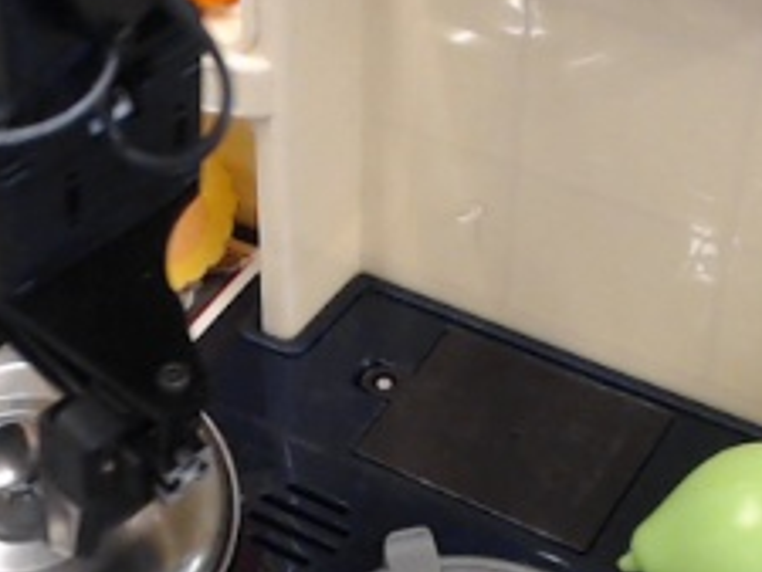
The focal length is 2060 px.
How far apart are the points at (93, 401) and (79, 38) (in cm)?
7.2
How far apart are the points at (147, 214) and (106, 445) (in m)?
0.043
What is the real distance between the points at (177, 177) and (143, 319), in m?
0.029
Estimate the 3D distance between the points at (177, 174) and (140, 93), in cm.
2.7
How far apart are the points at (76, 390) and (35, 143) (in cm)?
6.0
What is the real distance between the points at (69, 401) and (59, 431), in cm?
0.7
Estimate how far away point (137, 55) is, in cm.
33.8
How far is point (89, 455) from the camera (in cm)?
36.3
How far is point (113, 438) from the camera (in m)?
0.364
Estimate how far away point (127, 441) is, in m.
0.368
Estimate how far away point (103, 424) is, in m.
0.363
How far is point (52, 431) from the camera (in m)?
0.367
